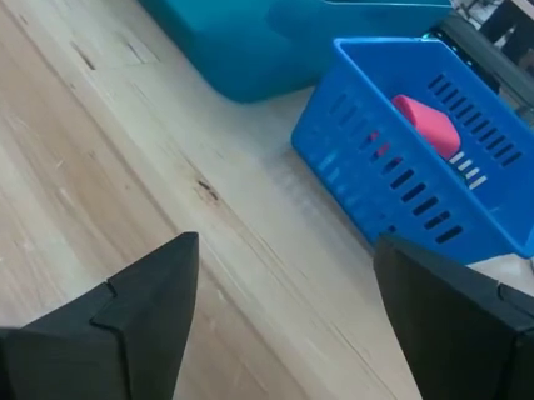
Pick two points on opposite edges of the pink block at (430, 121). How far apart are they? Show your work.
True span: about 4.5 cm
Edge pixels: (407, 96), (458, 151)
Apparent span = sqrt((458 - 407)^2 + (151 - 96)^2) = 75 px
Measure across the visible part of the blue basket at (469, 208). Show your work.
True span: about 10.0 cm
Edge pixels: (332, 69), (524, 257)
Apparent span = sqrt((524 - 332)^2 + (257 - 69)^2) = 269 px
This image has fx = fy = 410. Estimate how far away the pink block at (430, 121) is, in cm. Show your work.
Depth = focal length * true span / apparent span = 410 * 4.5 / 75 = 24.6 cm
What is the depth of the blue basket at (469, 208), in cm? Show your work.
Depth = focal length * true span / apparent span = 410 * 10.0 / 269 = 15.2 cm
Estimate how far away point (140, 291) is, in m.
0.071
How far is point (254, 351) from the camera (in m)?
0.132
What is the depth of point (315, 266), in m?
0.169
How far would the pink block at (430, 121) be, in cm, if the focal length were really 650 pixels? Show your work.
Depth = focal length * true span / apparent span = 650 * 4.5 / 75 = 39.0 cm
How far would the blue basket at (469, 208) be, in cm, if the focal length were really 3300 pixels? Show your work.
Depth = focal length * true span / apparent span = 3300 * 10.0 / 269 = 122.7 cm
